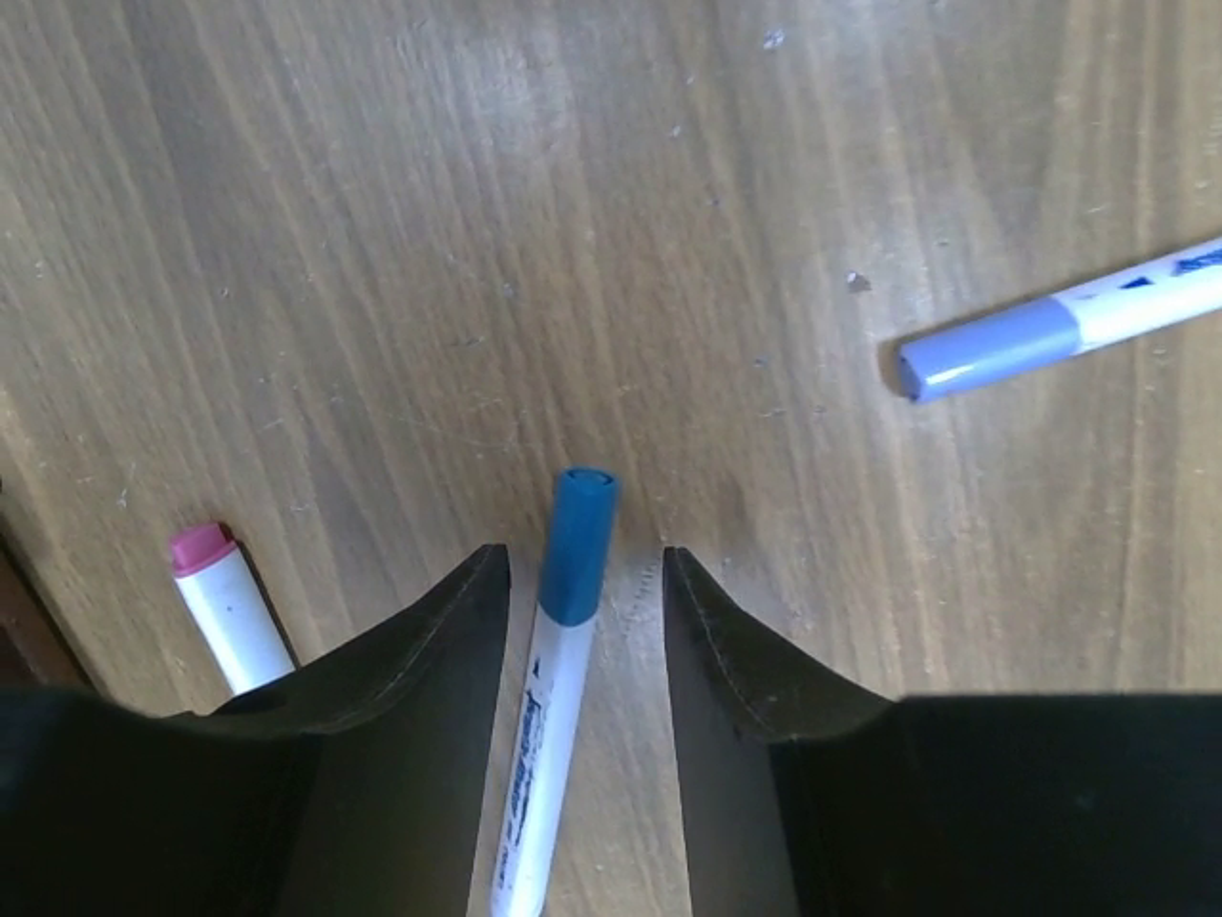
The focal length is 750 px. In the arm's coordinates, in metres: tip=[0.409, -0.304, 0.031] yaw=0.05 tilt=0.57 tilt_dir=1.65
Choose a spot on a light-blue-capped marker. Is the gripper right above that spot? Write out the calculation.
Light-blue-capped marker: pixel (587, 495)
Where the gripper would land: (584, 557)
Error right in the picture: about 0.001 m
Error up in the picture: about 0.013 m
Picture right, in the arm's axes = (cos(yaw), sin(yaw)) = (cos(0.05), sin(0.05)) = (0.999, 0.050)
Picture up, in the arm's axes = (-sin(yaw), cos(yaw)) = (-0.050, 0.999)
Move = error right * picture right + error up * picture up = 0.001 * (0.999, 0.050) + 0.013 * (-0.050, 0.999) = (0.000, 0.013) m
Target = tip + move = (0.409, -0.304) + (0.000, 0.013) = (0.409, -0.291) m
Distance to move = sqrt(0.000^2 + 0.013^2) = 0.013 m
Lined up (within 0.02 m)? 0.013 < 0.02, so yes
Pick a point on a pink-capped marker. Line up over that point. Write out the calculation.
Pink-capped marker: pixel (218, 587)
Where the gripper would land: (584, 557)
Error right in the picture: about -0.073 m
Error up in the picture: about -0.005 m
Picture right, in the arm's axes = (cos(yaw), sin(yaw)) = (cos(0.05), sin(0.05)) = (0.999, 0.050)
Picture up, in the arm's axes = (-sin(yaw), cos(yaw)) = (-0.050, 0.999)
Move = error right * picture right + error up * picture up = -0.073 * (0.999, 0.050) + (-0.005) * (-0.050, 0.999) = (-0.073, -0.009) m
Target = tip + move = (0.409, -0.304) + (-0.073, -0.009) = (0.336, -0.313) m
Distance to move = sqrt((-0.073)^2 + (-0.009)^2) = 0.074 m
Already lined up (within 0.02 m)? 0.074 >= 0.02, so no
